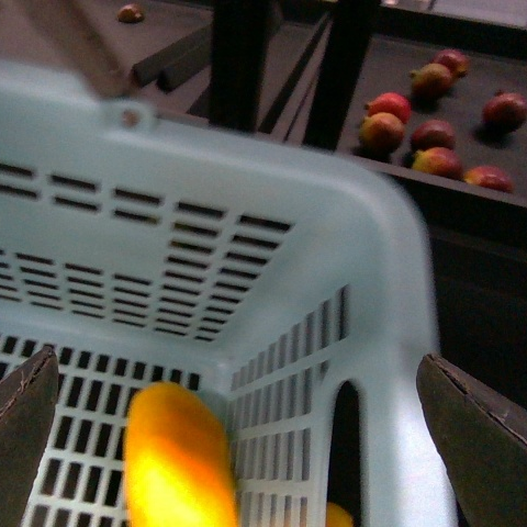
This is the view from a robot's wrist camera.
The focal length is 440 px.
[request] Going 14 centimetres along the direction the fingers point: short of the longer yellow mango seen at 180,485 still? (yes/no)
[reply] no
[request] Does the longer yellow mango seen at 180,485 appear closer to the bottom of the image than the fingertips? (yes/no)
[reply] yes
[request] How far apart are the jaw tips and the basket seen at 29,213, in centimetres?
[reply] about 16.7 centimetres
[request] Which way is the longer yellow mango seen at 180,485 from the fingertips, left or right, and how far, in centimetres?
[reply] left 1.9 centimetres
